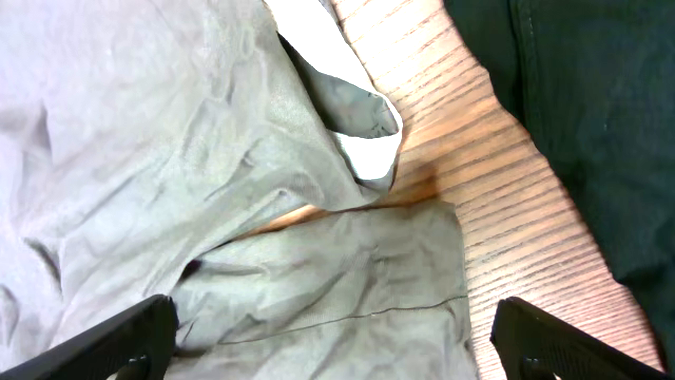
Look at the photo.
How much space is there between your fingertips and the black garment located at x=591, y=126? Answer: approx. 5.5 inches
